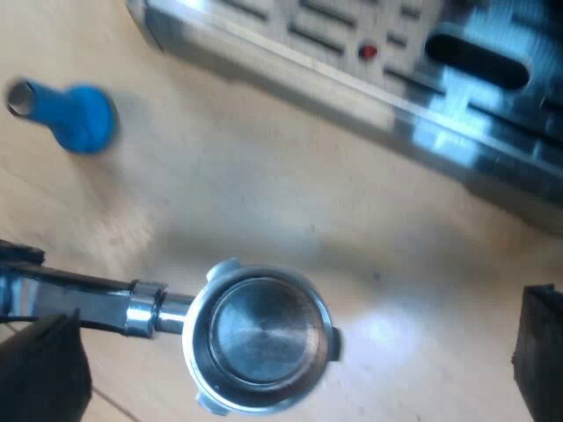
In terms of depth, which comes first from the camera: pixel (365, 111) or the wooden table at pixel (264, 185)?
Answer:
pixel (365, 111)
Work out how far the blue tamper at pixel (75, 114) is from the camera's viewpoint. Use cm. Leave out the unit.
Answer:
36.9
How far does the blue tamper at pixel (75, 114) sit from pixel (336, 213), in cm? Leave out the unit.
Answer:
19.0
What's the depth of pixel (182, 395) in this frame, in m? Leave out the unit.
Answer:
0.374
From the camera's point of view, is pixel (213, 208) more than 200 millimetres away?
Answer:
yes
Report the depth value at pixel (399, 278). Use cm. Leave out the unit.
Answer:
33.7
